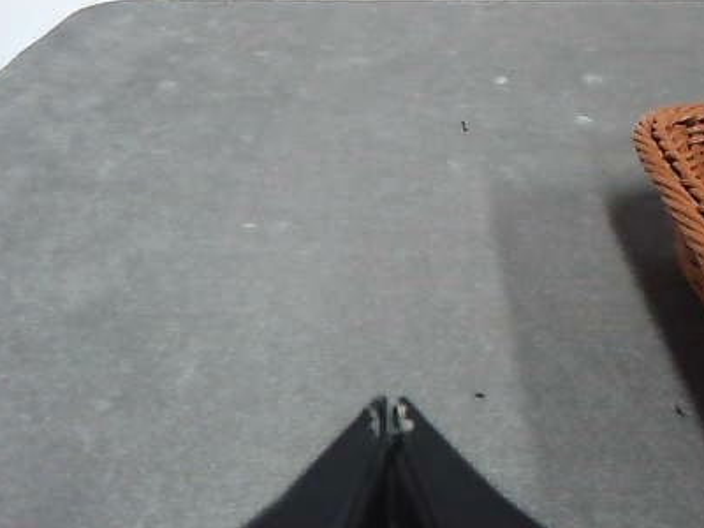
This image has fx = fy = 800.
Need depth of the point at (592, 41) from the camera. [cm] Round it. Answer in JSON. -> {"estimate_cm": 63}
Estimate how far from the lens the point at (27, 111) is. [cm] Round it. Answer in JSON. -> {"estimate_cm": 54}
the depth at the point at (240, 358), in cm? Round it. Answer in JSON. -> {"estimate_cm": 32}
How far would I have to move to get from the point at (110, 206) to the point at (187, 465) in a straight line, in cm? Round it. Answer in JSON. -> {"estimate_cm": 20}
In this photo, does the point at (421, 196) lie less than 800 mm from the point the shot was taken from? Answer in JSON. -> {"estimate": true}
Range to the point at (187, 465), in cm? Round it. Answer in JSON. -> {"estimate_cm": 28}
